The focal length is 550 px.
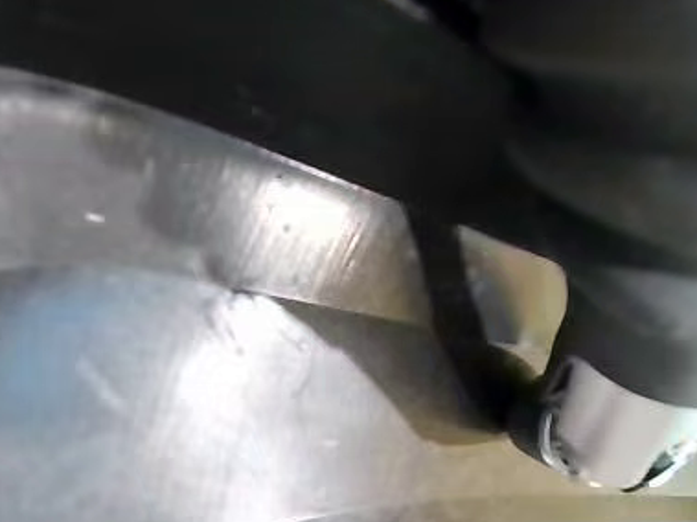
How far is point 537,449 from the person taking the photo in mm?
87

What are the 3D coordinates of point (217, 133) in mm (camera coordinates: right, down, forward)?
(-17, -16, 74)

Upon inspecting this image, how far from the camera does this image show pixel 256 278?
0.08 metres

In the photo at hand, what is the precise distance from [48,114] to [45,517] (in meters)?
0.05

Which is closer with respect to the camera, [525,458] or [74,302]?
[74,302]

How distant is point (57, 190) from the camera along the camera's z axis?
68 mm

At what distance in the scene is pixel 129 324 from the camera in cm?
7.0

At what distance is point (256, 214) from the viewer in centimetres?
7.8

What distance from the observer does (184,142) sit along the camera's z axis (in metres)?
0.07

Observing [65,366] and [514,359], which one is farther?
[514,359]

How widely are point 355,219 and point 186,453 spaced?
0.136 feet

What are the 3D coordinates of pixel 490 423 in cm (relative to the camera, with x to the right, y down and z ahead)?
(2.5, 2.8, 9.2)

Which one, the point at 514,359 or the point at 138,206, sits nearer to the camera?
the point at 138,206

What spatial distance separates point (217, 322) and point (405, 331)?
3.0 centimetres

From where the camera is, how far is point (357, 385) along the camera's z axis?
83 millimetres

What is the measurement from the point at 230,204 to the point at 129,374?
25 mm

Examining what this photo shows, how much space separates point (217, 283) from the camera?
7.5cm

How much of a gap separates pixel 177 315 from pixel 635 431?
0.217ft

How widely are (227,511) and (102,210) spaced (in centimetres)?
4.2

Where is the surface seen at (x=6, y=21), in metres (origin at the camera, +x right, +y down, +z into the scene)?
(-0.035, -0.024, 0.063)

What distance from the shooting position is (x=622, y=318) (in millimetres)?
67
